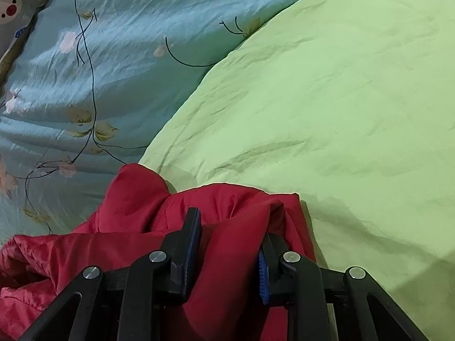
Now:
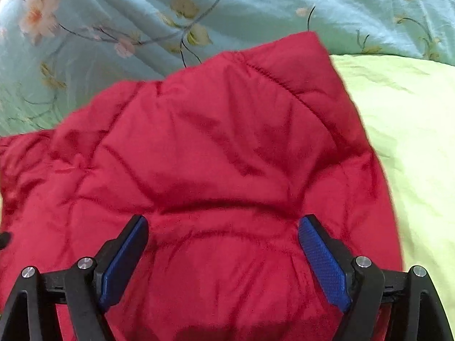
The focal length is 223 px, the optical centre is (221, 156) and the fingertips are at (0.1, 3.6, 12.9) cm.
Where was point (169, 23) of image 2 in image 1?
[78, 135]
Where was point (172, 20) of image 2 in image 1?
[79, 131]
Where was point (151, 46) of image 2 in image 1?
[81, 158]
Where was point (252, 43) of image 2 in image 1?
[145, 106]
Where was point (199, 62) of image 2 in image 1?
[122, 148]
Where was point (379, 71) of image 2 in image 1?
[268, 43]
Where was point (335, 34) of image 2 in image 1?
[203, 44]
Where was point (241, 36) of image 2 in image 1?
[134, 108]
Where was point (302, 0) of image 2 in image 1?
[151, 42]
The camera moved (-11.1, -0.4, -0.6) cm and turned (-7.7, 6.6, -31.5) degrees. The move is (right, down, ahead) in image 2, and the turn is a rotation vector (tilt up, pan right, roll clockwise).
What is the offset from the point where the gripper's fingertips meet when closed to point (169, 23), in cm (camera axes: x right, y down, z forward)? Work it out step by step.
Match in image 1: (78, 135)
Lens distortion: too large to triangulate
Estimated depth ≈ 24.4 cm
Right of the camera ≈ -6.6 cm
Down from the camera ≈ -17.1 cm
Offset = (right, down, depth) − fingertips = (-6.6, -17.1, 24.4) − (0.1, 3.6, 12.9) = (-6.7, -20.7, 11.5) cm
Between the fingers? no
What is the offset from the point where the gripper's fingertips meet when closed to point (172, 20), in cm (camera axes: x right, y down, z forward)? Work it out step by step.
Match in image 1: (79, 131)
Lens distortion: too large to triangulate
Estimated depth ≈ 24.1 cm
Right of the camera ≈ -6.2 cm
Down from the camera ≈ -17.3 cm
Offset = (right, down, depth) − fingertips = (-6.2, -17.3, 24.1) − (0.1, 3.6, 12.9) = (-6.3, -20.9, 11.2) cm
Between the fingers? no
